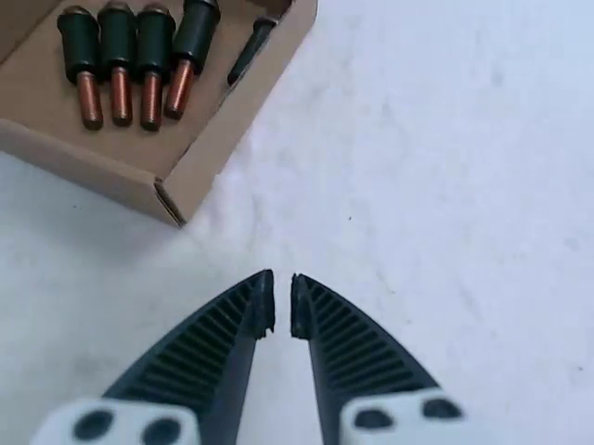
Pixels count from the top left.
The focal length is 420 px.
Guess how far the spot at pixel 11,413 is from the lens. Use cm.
16.6 centimeters
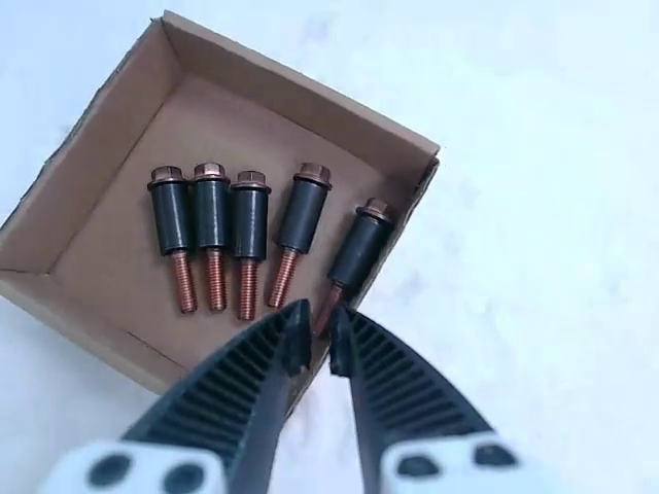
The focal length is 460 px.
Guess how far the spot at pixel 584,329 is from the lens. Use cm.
23.4 centimeters
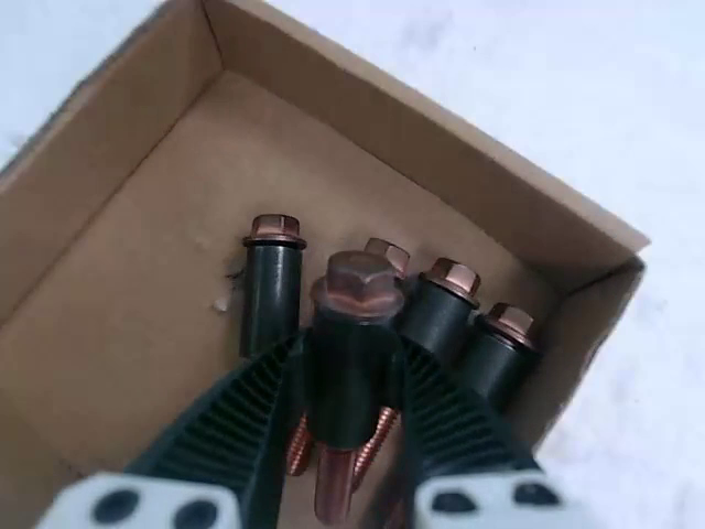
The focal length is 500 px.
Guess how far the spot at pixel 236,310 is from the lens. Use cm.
17.0 centimeters
